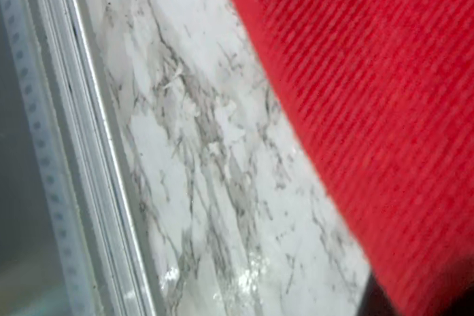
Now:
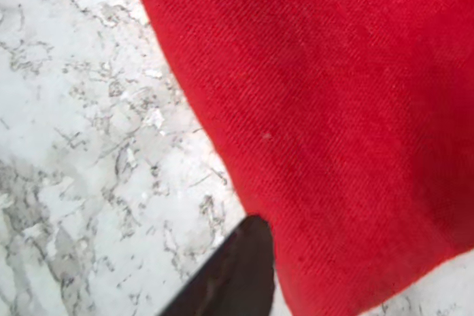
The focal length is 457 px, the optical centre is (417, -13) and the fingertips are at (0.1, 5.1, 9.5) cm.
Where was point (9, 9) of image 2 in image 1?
out of view
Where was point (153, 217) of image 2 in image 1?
[300, 176]
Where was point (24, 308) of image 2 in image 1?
[215, 221]
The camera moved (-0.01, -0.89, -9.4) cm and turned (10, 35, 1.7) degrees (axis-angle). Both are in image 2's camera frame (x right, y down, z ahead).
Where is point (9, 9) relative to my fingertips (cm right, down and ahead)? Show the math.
Match in image 1: out of view, so can't triangulate
Depth by eye ≈ 17.7 cm
Right of the camera = (x - centre x) * depth / focal length = (9 - 417) * 17.7 / 457 = -15.8 cm
Down from the camera = (y - centre y) * depth / focal length = (9 - (-13)) * 17.7 / 457 = 0.9 cm
Offset = (right, down, depth) - fingertips = (-15.8, 0.9, 17.7) - (0.1, 5.1, 9.5) = (-15.9, -4.2, 8.2) cm
If I closed now, would that point be between the fingertips? no
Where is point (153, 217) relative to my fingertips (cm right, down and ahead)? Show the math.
Match in image 1: (300, 176)
Lens distortion: small
Without the rotation = (300, 176) rotated by (-10, -35, -1.7) degrees = (-156, 428)
Shift in x = -156 - 153 = -309 px
Pixels from centre = -156 - 417 = -573 px
Depth = (focal length * move right - pixels from centre * move ahead) / shift = (457 * (-0.01) - (-573) * (-9.4)) / (-309) = (-4.57 - 5386.2) / (-309) = -5390.77 / (-309) = 17.4 cm
Right of the camera ≈ -10.1 cm
Down from the camera ≈ 8.2 cm
Offset = (right, down, depth) - fingertips = (-10.1, 8.2, 17.4) - (0.1, 5.1, 9.5) = (-10.2, 3.1, 7.9) cm
If I closed now, would that point be between the fingertips? no
